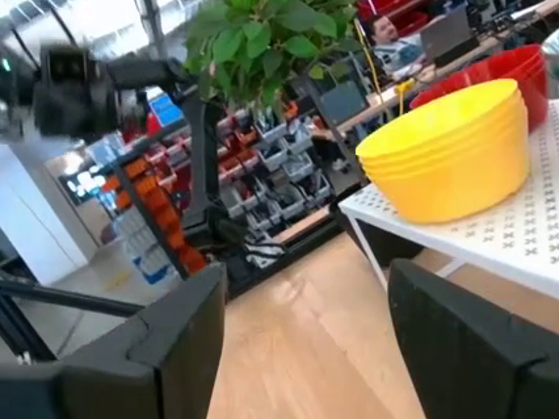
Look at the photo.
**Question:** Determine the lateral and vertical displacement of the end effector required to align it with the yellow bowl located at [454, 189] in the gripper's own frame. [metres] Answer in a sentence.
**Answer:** In the end effector's frame, pointing the fingers straight at the yellow bowl located at [454, 189] calls for a shift of 0.113 metres to the right and 0.031 metres down.

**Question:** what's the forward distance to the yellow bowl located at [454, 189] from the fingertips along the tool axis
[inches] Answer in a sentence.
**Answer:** Projected onto the approach axis, the distance from the fingertips to the yellow bowl located at [454, 189] comes to 6.5 inches.

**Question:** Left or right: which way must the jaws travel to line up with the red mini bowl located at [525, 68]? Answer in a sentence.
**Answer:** With respect to the fingers, the red mini bowl located at [525, 68] is located on the right.

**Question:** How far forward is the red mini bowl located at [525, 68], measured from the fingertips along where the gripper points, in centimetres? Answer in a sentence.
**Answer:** The gripper's remaining advance to be level with the red mini bowl located at [525, 68] is 26.8 centimetres.

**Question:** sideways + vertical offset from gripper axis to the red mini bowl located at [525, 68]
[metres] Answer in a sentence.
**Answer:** Aligning the claw with the red mini bowl located at [525, 68] in the end effector's frame takes 0.203 metres to the right and 0.039 metres up.

